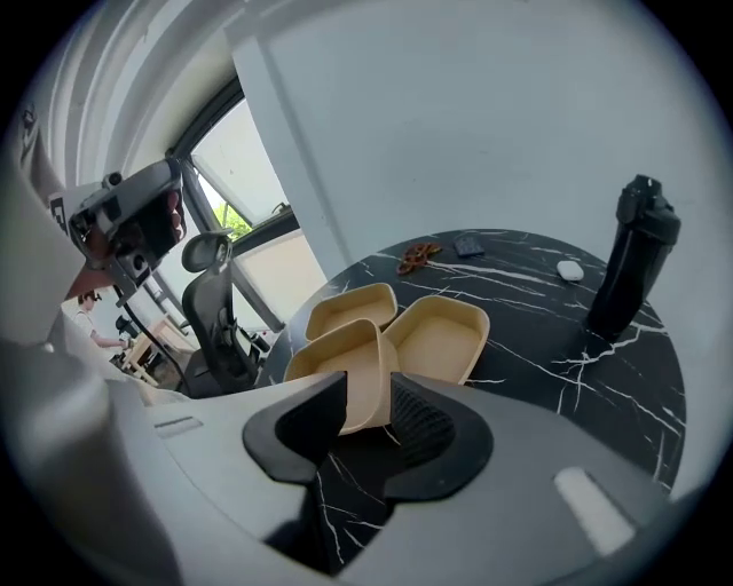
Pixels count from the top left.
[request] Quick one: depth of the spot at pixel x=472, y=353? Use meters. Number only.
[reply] 0.205
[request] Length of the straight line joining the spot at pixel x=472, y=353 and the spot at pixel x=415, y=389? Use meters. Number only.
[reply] 0.172
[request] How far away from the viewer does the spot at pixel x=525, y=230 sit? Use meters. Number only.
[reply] 0.456
